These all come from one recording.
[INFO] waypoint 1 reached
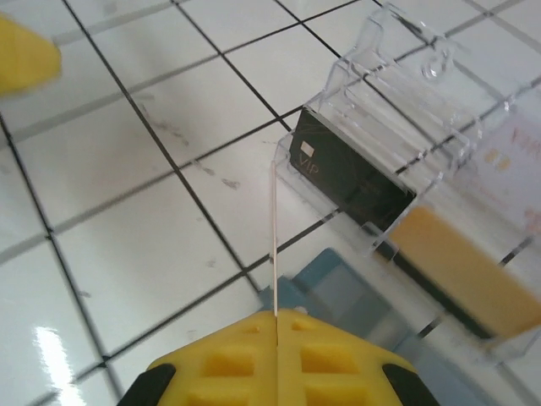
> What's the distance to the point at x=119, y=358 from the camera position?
0.200 metres from the camera.
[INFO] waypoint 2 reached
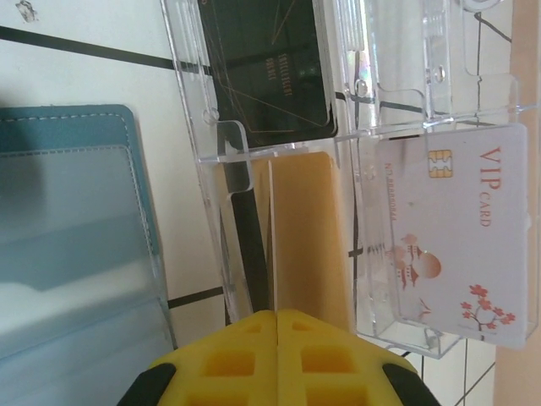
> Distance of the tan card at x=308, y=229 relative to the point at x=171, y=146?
Just about 0.066 metres.
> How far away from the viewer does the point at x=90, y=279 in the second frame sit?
The depth is 0.112 metres.
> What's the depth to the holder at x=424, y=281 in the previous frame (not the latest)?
That's 0.214 metres.
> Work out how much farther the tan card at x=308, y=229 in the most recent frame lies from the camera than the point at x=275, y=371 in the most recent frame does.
The tan card at x=308, y=229 in the most recent frame is 0.063 metres farther back.
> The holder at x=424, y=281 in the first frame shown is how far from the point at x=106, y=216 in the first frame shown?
roughly 0.225 metres
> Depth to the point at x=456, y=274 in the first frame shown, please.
Approximately 0.199 metres.
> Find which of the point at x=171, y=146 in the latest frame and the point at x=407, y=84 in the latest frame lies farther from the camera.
I'd go with the point at x=407, y=84 in the latest frame.
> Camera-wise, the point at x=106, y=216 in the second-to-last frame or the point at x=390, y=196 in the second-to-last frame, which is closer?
I'd say the point at x=390, y=196 in the second-to-last frame.
